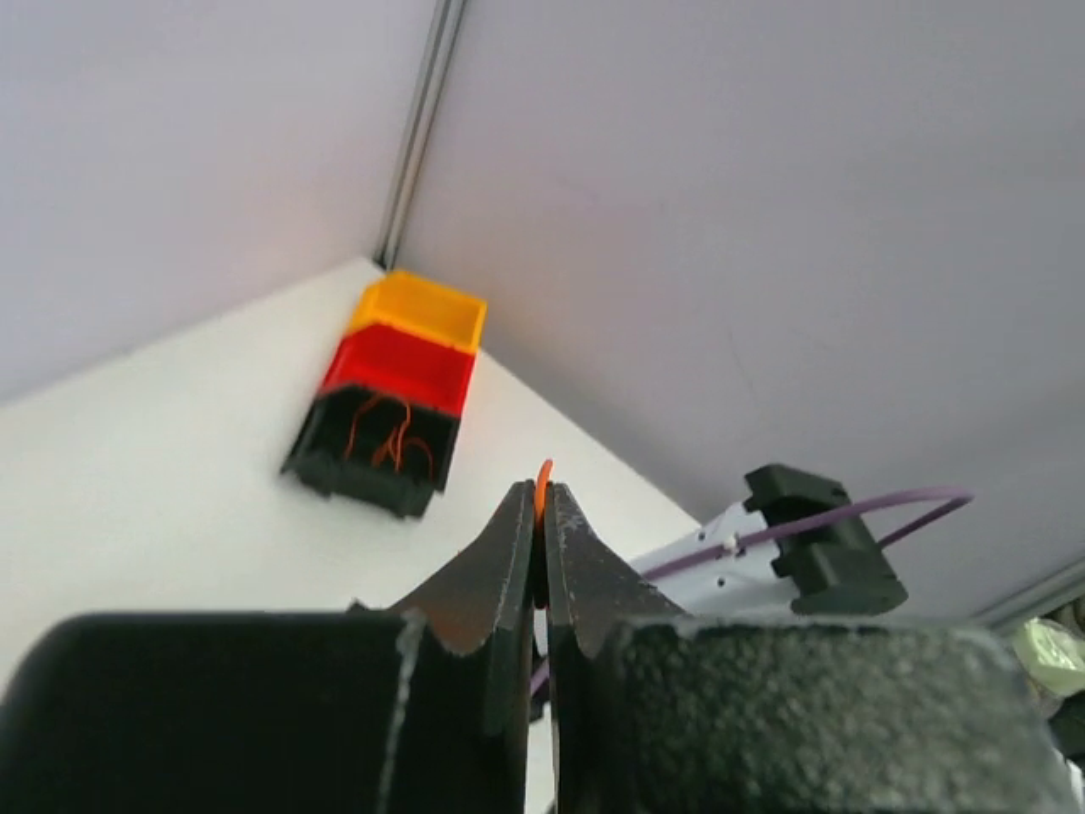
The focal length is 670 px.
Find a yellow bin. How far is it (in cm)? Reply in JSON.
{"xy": [428, 309], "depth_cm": 98.3}
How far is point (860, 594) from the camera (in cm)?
41.1
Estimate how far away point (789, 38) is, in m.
0.682
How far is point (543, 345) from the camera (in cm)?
103.8
